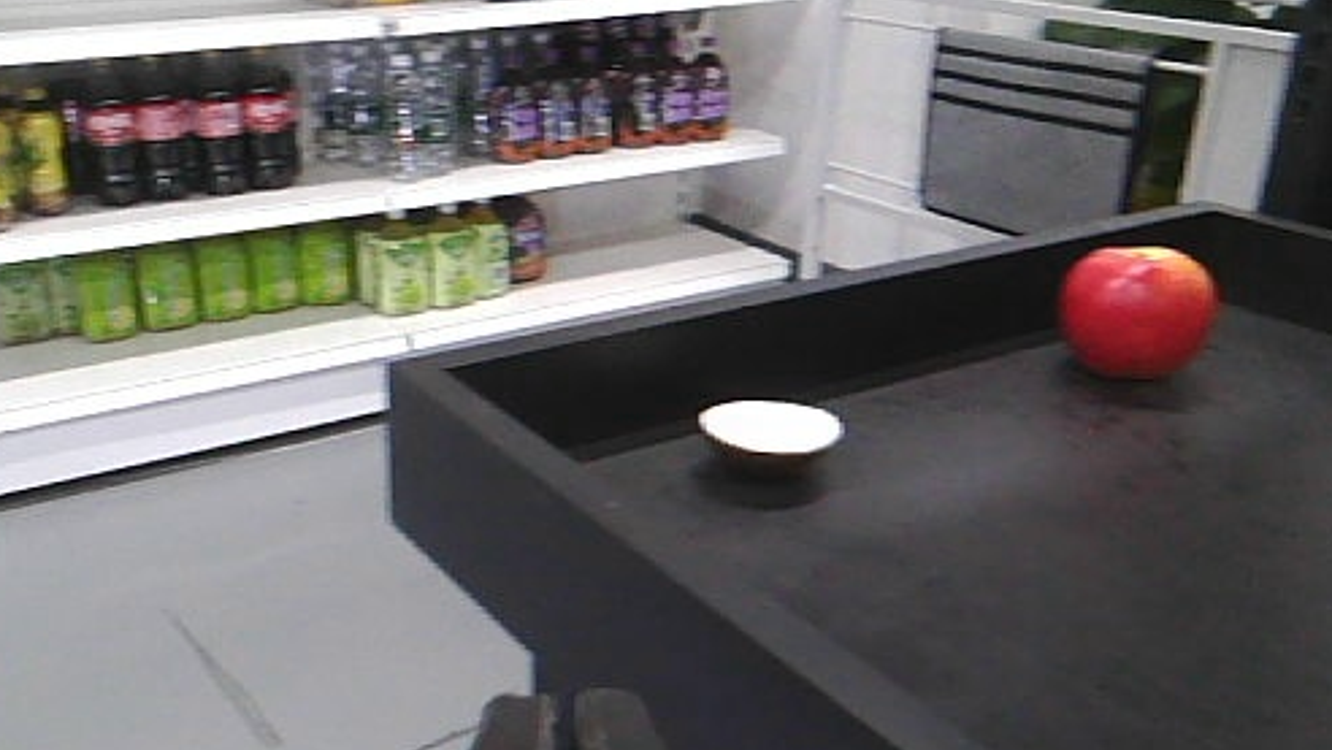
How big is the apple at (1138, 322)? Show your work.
Actual size: about 8.6 cm
Endpoints: (1138, 247), (1138, 377)
Apparent size = 377 - 247 = 130 px
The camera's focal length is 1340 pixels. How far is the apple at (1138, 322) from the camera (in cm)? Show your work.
Depth = focal length * actual size / apparent size = 1340 * 8.6 / 130 = 88.6 cm
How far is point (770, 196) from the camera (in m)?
3.142
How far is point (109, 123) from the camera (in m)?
2.338
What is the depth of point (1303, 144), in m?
1.039
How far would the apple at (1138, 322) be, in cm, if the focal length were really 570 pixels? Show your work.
Depth = focal length * actual size / apparent size = 570 * 8.6 / 130 = 37.7 cm
